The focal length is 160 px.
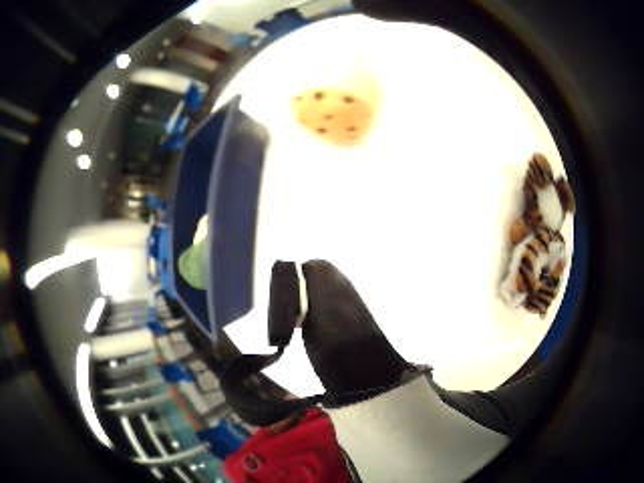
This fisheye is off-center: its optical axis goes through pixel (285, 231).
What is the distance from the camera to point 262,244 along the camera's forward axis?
11.27 inches

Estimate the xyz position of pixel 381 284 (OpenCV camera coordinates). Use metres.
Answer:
(0.118, 0.066, 0.170)

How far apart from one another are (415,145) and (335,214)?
0.14m

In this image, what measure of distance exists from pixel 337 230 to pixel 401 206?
3.44 inches

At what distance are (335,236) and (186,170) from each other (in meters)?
0.39

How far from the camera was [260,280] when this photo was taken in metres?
0.29

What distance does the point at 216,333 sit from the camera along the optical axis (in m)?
0.21

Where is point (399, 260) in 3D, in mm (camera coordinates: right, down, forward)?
(134, 35, 158)

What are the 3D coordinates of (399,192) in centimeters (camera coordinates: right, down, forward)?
(13.4, -4.7, 15.7)

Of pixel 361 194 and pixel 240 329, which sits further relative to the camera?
pixel 240 329

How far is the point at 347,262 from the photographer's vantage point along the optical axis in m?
0.20

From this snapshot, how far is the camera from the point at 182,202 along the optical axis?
351mm

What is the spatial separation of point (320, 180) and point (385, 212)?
0.327 feet

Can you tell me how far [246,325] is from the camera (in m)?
0.32

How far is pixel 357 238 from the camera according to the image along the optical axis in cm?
18.9

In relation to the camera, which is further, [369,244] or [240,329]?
[240,329]

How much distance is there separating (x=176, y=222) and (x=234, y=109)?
0.30 m

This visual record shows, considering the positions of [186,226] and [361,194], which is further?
[186,226]

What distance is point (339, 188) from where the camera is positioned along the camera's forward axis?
0.20 m

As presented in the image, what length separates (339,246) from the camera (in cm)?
20.4

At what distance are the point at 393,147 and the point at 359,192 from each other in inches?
2.92
